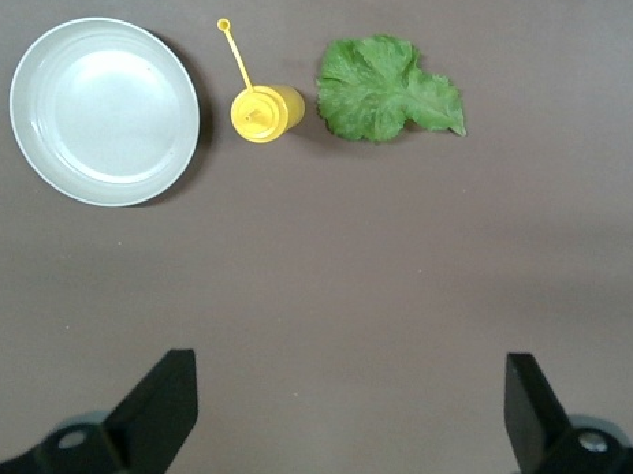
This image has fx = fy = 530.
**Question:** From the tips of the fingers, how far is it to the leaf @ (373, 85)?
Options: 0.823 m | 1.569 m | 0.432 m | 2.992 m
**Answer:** 0.432 m

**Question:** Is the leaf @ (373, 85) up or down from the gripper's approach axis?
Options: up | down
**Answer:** up

